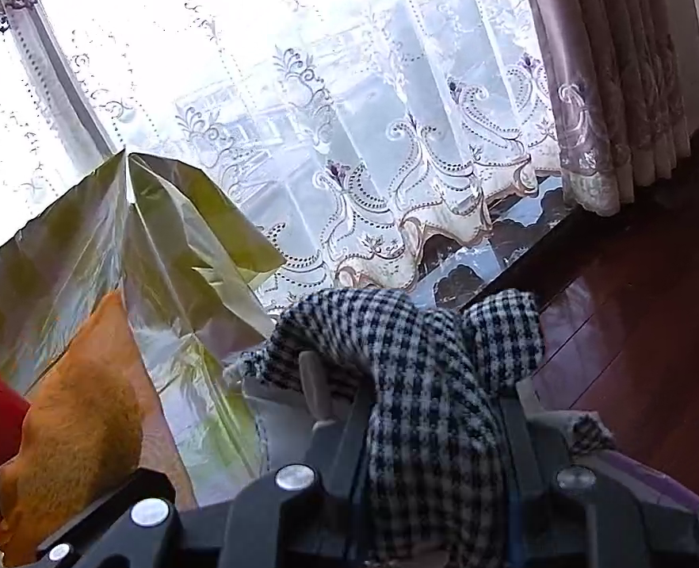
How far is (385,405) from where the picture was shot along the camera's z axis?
0.303 feet

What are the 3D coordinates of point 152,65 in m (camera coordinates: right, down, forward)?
(-0.358, -0.366, 0.739)

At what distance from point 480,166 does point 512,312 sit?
1093mm

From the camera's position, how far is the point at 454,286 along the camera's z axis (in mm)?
1184

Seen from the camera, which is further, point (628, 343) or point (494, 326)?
point (628, 343)

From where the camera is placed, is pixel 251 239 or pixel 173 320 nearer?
pixel 173 320

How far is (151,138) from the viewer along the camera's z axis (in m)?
0.793

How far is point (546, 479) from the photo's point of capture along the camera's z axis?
75mm

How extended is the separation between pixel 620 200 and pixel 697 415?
604mm

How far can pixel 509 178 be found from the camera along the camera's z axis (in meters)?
1.174

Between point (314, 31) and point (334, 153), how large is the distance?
0.246 m

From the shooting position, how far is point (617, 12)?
83.5 cm

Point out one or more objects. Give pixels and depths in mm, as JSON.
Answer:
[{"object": "netted sponge", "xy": [76, 427], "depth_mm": 130}]

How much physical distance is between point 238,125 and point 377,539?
85.7 cm

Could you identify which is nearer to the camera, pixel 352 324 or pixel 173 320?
pixel 352 324

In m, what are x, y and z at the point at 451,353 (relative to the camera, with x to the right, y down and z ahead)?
(0.021, 0.015, 0.100)

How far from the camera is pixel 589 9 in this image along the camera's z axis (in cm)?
81.6

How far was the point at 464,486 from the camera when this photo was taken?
82mm
